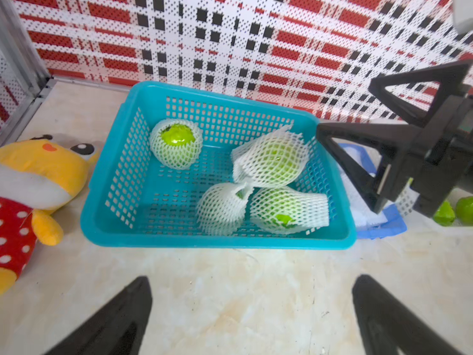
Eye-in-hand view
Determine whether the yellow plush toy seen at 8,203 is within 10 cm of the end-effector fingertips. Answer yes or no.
No.
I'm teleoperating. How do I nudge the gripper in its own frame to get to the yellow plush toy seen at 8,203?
28.5 cm to the left, 6.2 cm down and 14.4 cm forward.
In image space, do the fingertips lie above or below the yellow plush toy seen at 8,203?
Below.
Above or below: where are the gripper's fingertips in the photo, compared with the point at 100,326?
Above.
